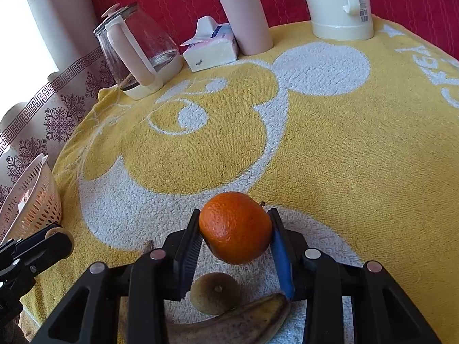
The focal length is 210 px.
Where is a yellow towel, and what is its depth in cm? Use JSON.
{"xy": [375, 146], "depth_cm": 13.8}
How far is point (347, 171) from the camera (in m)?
0.136
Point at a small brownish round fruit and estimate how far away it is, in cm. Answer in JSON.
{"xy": [215, 293], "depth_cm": 9.1}
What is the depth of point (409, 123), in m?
0.137
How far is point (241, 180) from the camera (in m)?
0.164
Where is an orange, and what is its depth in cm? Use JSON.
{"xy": [235, 227], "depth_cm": 9.2}
